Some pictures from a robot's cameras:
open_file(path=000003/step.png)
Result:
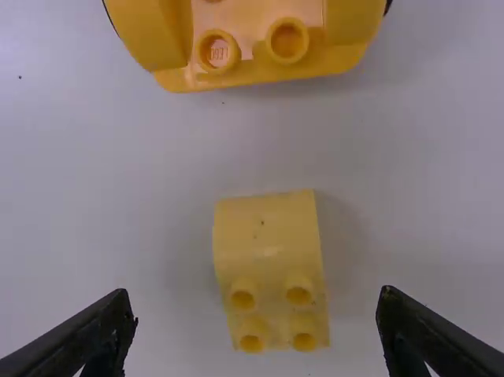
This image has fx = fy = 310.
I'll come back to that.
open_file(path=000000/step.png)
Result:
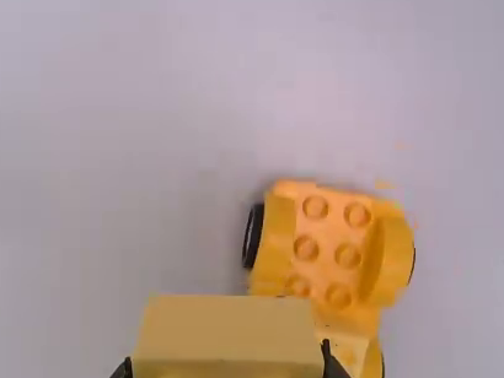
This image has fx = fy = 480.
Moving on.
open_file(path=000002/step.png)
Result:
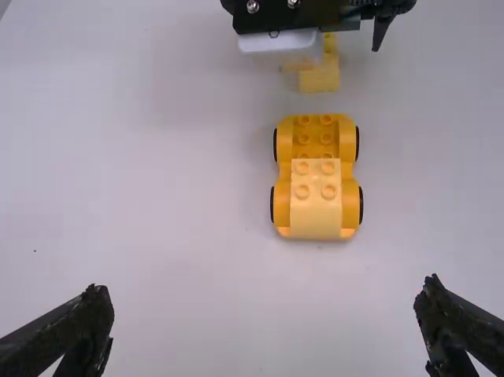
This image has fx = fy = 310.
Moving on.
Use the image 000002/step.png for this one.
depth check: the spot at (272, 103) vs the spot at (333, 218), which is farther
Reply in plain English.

Looking at the spot at (272, 103) and the spot at (333, 218), the one further back is the spot at (272, 103).

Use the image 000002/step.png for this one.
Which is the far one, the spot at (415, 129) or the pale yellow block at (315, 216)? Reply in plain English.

Between the spot at (415, 129) and the pale yellow block at (315, 216), the more distant from the lens is the spot at (415, 129).

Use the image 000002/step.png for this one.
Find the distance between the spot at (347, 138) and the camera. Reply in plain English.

Judging by eye, the spot at (347, 138) is 21.0 centimetres from the camera.

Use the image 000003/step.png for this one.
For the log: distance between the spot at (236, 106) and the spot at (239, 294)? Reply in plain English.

Straight-line distance, the spot at (236, 106) to the spot at (239, 294): 5.4 centimetres.

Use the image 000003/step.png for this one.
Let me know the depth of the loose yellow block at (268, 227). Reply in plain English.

The distance between the lens and the loose yellow block at (268, 227) is 8.4 centimetres.

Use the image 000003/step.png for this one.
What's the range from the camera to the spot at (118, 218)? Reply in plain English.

Along the camera's viewing axis, the spot at (118, 218) is 11.2 centimetres out.

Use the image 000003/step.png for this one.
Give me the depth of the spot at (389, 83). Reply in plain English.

From the lens, the spot at (389, 83) is about 8.6 centimetres away.

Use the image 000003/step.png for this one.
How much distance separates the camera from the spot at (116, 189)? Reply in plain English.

The z-distance from the camera to the spot at (116, 189) is 10.8 centimetres.

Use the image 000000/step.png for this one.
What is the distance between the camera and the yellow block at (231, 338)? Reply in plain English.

The distance between the lens and the yellow block at (231, 338) is 8.6 centimetres.

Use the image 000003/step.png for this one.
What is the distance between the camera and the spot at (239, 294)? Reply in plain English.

The spot at (239, 294) sits 8.2 centimetres from the camera.

